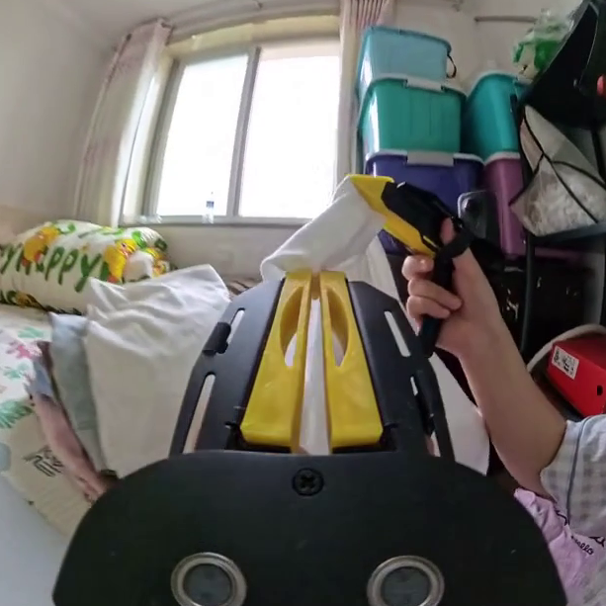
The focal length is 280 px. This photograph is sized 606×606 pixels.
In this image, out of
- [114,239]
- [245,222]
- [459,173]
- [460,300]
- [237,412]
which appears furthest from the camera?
[245,222]

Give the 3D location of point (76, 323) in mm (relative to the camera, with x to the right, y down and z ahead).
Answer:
(-404, 50, 405)

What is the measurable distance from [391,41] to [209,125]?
148.1cm

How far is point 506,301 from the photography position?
0.747 m

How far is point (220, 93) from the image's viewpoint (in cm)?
169.2

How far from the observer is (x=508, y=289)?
73.4cm

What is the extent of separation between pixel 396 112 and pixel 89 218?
204.2 cm

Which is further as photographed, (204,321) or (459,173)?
(459,173)

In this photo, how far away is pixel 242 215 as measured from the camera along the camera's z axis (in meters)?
1.701

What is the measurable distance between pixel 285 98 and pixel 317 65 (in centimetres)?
36.8

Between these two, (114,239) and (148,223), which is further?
(148,223)

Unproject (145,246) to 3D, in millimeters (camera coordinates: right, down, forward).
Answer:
(-835, -276, 1320)

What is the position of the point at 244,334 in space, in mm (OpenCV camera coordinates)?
(-19, 11, 92)

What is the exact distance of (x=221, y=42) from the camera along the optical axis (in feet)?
5.137

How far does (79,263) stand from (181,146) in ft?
4.105

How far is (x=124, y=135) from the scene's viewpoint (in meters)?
1.501

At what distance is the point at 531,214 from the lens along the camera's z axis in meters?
0.589

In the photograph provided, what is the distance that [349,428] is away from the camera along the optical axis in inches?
2.61

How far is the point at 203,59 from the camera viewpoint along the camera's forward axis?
1683mm

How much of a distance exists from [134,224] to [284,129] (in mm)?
1203

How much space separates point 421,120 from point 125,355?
107.5 cm

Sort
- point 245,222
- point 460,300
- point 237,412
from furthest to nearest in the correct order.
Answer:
point 245,222
point 460,300
point 237,412

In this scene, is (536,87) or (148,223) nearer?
(536,87)
